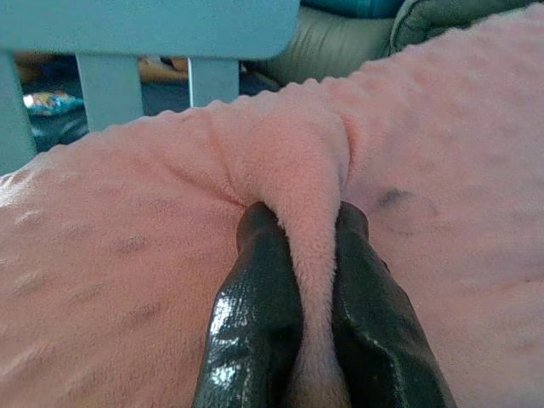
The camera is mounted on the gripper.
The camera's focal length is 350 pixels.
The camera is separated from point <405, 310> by 6.0 cm.
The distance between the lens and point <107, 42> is 23.9 cm.
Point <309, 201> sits 7.4 cm from the camera.
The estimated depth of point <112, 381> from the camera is 7.5 cm.
